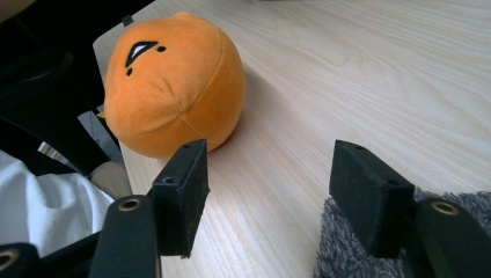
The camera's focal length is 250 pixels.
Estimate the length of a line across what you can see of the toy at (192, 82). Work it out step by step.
True size ≈ 10.7 cm
Edges: (104, 98), (243, 73)
Apparent size = √((243 − 104)² + (98 − 73)²) = 141 px
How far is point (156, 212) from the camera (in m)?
0.071
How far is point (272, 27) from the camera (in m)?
0.317
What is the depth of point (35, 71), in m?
0.366
